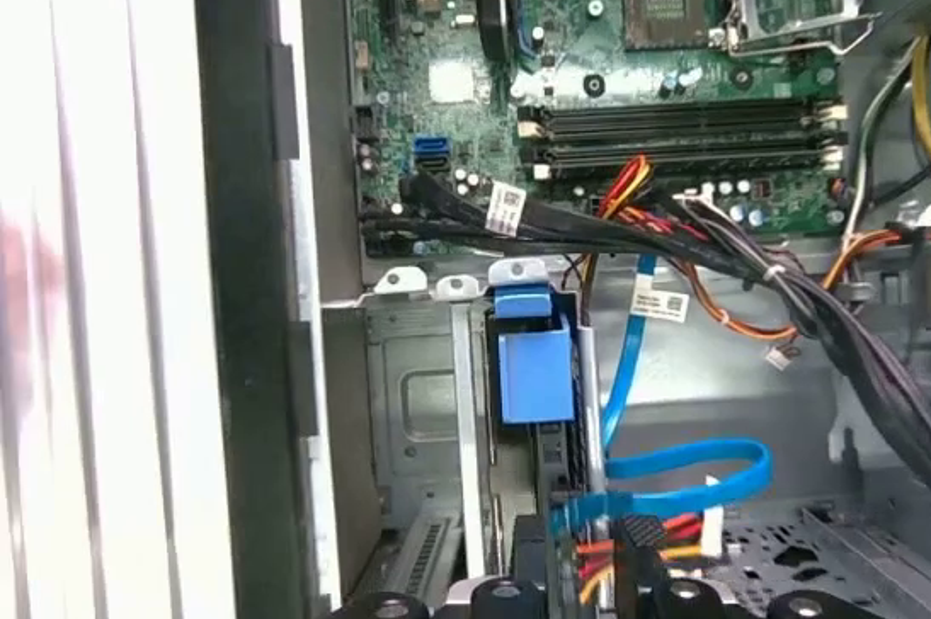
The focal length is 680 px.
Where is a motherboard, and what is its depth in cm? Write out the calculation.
Position in the image: (538, 16)
Edge pixels: (353, 53), (831, 53)
Apparent span = 831 - 353 = 478 px
True span ≈ 24.0 cm
Distance = focal length · true span / apparent span = 680 · 24.0 / 478 = 34.1 cm
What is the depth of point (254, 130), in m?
0.179
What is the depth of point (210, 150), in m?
0.178
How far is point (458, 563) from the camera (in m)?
0.285
